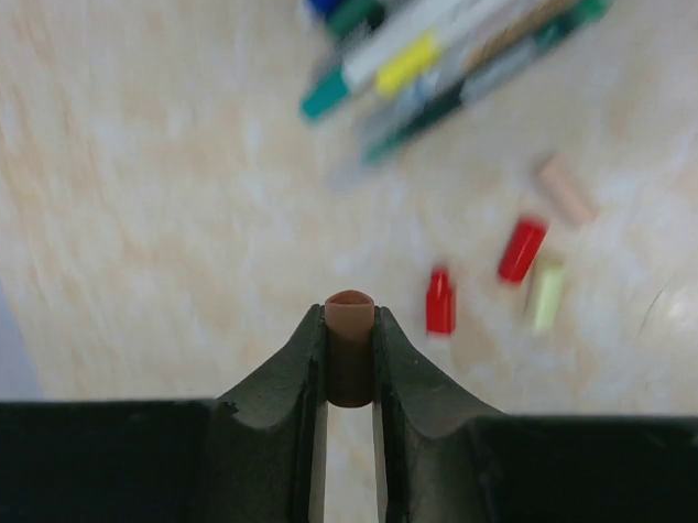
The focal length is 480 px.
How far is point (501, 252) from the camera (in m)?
0.223
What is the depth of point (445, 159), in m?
0.220
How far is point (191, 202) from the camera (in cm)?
30.4
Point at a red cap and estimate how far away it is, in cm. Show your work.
Pixel: (531, 230)
Edge pixels: (507, 281), (536, 218)
Apparent span = √((536 − 507)² + (281 − 218)²) = 69 px
Actual span ≈ 3.1 cm
Distance = focal length × actual span ÷ apparent span = 480 × 3.1 ÷ 69 = 21.6 cm
